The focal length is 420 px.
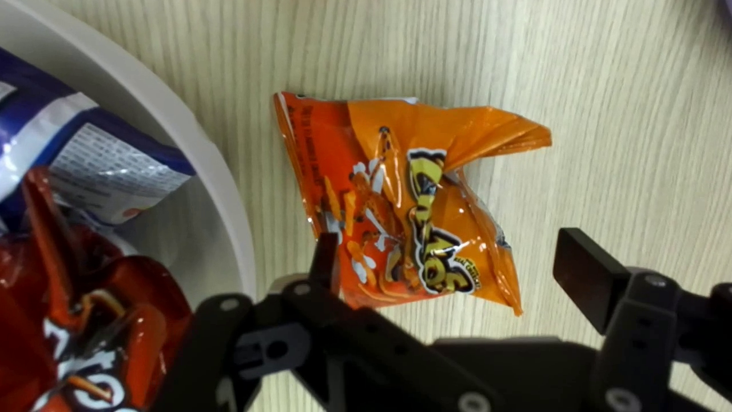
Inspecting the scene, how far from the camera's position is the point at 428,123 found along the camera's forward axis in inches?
6.05

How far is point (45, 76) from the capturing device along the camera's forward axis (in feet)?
0.497

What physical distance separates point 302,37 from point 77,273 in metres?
0.128

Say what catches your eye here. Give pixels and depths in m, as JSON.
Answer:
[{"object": "blue-and-silver bag", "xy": [108, 171], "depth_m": 0.149}, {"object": "whitish bowl", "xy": [229, 201], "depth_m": 0.133}, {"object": "red bag", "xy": [143, 320], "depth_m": 0.134}]

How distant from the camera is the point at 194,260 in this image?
0.222 meters

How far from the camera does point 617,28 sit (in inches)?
7.75

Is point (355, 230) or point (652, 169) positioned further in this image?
point (652, 169)

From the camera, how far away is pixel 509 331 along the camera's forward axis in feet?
0.825

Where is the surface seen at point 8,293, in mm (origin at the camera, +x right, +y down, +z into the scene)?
(-122, 31, 141)

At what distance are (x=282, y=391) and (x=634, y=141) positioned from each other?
0.800 ft

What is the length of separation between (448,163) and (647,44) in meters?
0.134

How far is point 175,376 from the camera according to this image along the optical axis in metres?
0.083

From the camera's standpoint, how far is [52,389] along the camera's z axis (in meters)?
0.132

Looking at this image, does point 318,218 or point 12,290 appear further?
point 318,218

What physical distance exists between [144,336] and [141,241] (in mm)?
96

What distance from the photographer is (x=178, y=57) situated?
18.8cm

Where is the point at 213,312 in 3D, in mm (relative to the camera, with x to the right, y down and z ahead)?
(-39, 28, 104)
